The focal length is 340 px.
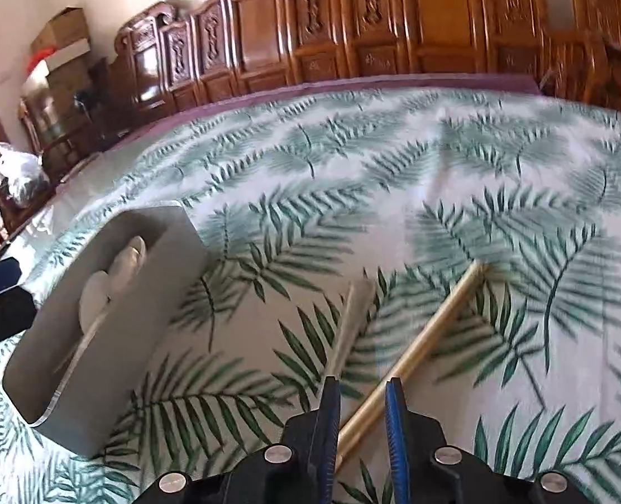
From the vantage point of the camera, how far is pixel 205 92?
140.4cm

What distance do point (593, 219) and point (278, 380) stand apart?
273 millimetres

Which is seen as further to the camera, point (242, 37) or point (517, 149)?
point (242, 37)

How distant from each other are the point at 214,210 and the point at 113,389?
21.3cm

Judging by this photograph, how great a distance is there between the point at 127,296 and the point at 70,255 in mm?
316

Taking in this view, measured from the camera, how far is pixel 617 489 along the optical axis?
80 mm

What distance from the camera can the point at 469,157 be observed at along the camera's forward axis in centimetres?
31.6

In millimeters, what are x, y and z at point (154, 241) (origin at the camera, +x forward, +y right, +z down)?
(310, -152, -15)

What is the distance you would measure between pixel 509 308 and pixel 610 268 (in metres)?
0.10

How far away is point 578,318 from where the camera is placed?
156 millimetres

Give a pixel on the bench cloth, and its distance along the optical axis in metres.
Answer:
(559, 207), 0.231 metres

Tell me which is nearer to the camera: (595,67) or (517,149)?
(517,149)

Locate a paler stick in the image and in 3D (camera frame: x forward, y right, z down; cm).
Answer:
(350,327), at (19.9, 2.3, 4.5)

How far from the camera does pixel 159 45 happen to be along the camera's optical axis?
1374 millimetres

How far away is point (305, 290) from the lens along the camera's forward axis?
231 millimetres

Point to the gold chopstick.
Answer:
[420, 343]

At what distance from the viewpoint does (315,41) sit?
3.644 feet

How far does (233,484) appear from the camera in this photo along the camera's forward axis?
0.205ft

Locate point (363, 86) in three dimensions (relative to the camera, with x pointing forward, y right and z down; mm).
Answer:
(982, 147, -525)

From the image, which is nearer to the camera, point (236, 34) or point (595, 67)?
point (595, 67)
